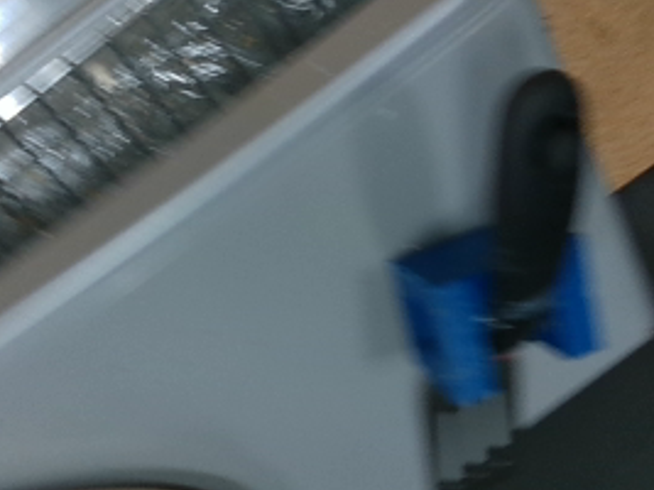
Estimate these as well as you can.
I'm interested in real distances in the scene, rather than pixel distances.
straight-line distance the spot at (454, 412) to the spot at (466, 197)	9.5 centimeters.
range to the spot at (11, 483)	24.5 centimeters.
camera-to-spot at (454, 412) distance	30.2 centimeters.
